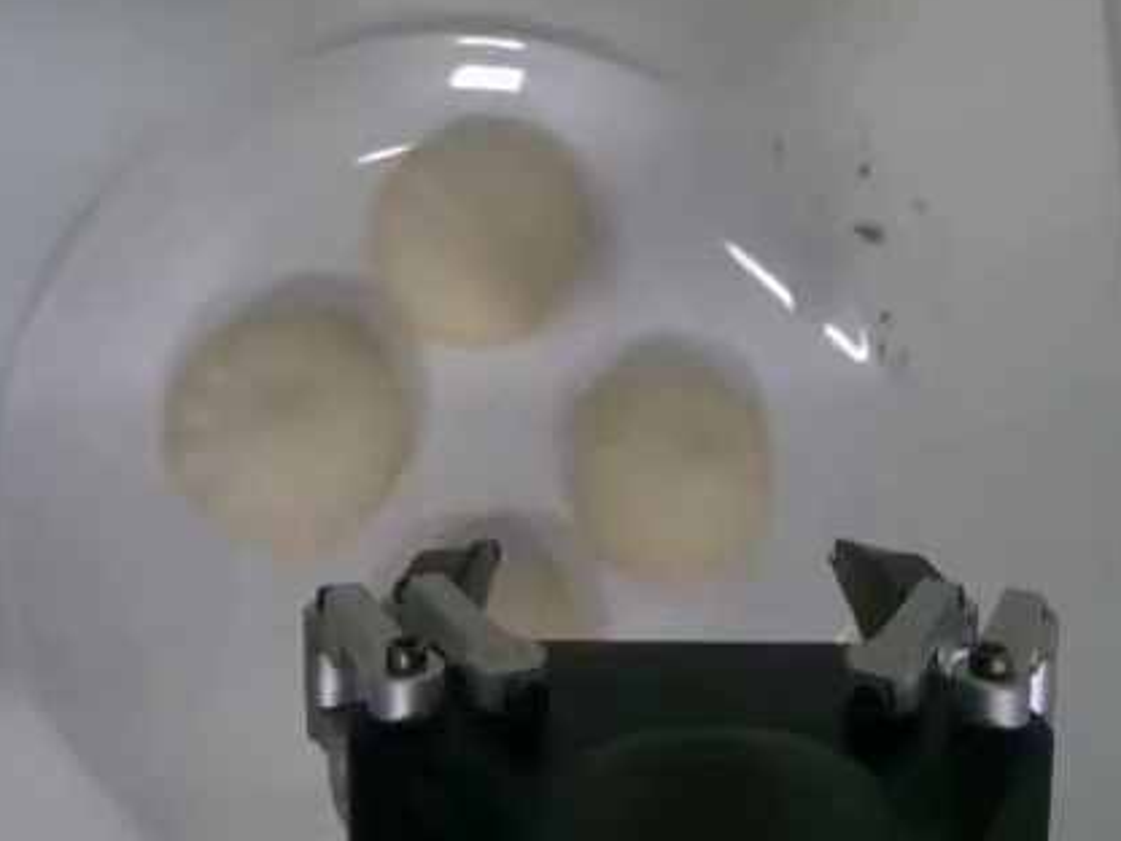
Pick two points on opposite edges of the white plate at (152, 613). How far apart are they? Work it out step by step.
Physical size ~ 28.2 cm
Edge pixels: (1, 567), (755, 277)
Size in the image = sqrt((755 - 1)**2 + (567 - 277)**2) = 808 px
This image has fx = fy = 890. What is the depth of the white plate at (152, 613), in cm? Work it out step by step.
Depth = focal length * physical size / size in the image = 890 * 28.2 / 808 = 31.1 cm
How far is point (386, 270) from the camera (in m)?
0.324
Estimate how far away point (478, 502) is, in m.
0.323
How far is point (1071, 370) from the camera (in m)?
0.390
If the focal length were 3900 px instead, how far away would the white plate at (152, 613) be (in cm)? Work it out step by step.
Depth = focal length * physical size / size in the image = 3900 * 28.2 / 808 = 136.1 cm
